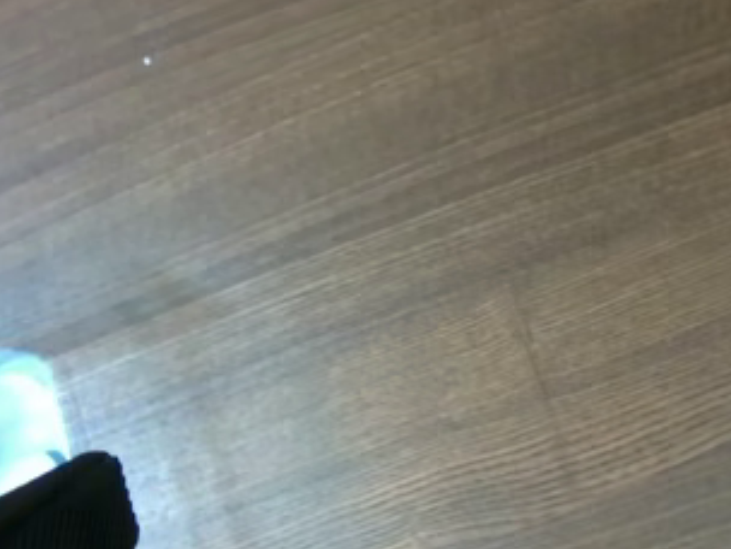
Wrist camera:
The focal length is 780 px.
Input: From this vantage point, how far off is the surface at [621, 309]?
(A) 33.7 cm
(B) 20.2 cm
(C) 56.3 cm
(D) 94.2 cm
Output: (A) 33.7 cm
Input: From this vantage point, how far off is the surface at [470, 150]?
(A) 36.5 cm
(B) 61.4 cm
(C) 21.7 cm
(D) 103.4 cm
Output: (A) 36.5 cm
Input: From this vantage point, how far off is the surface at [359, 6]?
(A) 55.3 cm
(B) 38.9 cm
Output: (B) 38.9 cm
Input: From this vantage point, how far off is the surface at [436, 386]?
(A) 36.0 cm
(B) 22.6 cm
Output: (A) 36.0 cm
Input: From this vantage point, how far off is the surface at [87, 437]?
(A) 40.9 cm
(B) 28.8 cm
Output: (A) 40.9 cm
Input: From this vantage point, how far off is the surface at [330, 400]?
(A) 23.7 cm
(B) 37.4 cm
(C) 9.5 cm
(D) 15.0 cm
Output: (B) 37.4 cm
